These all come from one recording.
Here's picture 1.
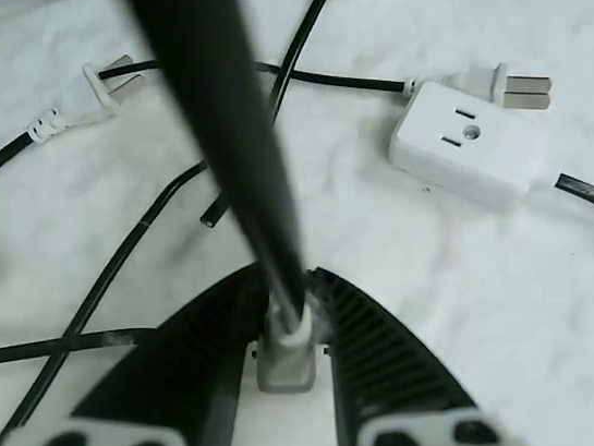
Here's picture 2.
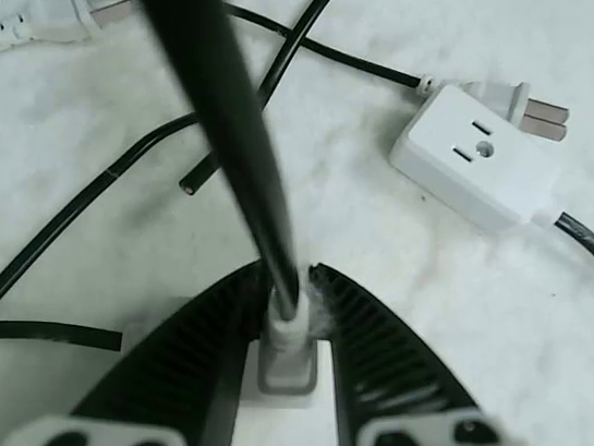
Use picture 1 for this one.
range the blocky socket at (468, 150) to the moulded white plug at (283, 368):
9.3 cm.
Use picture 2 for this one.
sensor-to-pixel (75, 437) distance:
7.6 cm.
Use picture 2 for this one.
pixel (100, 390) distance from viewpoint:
8.9 cm.
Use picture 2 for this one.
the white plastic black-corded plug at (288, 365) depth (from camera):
12.2 cm.
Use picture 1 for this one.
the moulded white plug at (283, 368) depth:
12.2 cm.
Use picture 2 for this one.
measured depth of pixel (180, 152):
15.6 cm.
